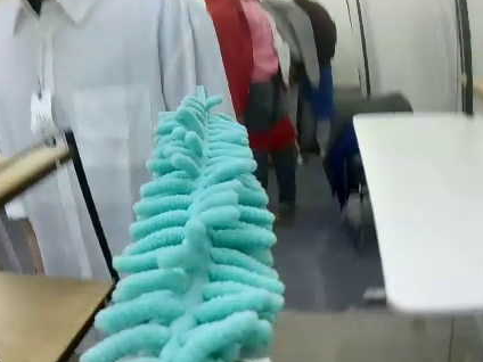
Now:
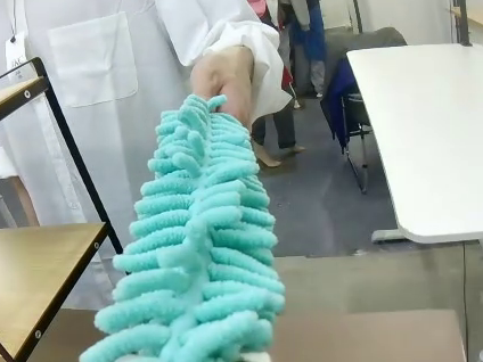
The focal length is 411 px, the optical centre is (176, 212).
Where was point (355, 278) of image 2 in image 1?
[344, 336]
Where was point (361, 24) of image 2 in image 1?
[370, 87]
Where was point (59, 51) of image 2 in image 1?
[83, 113]
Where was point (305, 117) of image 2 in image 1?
[307, 174]
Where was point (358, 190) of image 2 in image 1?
[353, 250]
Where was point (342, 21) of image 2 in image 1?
[351, 80]
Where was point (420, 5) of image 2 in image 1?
[429, 67]
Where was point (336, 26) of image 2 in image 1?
[345, 85]
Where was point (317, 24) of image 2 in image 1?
[326, 83]
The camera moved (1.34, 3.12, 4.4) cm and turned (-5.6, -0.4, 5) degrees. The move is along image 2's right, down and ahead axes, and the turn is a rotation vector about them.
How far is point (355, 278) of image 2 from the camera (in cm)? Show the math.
In image 1: (344, 336)
Lens distortion: too large to triangulate
Estimated depth ≈ 154.9 cm
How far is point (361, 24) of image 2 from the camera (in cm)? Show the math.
In image 1: (370, 87)
Lens distortion: too large to triangulate
Estimated depth ≈ 294.2 cm
